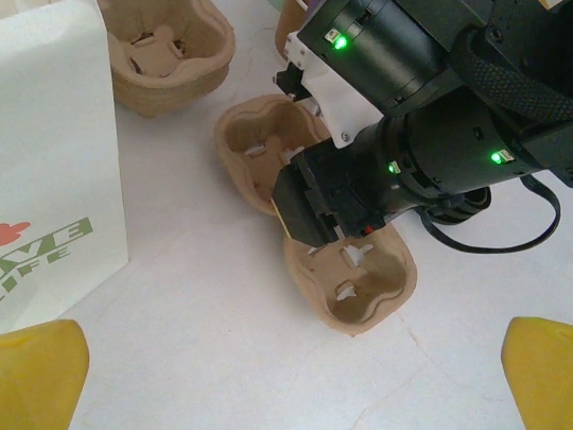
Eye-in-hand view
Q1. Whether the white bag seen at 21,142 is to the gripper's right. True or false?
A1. False.

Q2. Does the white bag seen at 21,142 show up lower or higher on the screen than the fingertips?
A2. Higher.

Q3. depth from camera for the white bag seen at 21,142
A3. 115 millimeters.

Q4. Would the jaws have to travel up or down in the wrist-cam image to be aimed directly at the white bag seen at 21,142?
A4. Up.

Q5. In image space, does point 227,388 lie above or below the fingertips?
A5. Below.

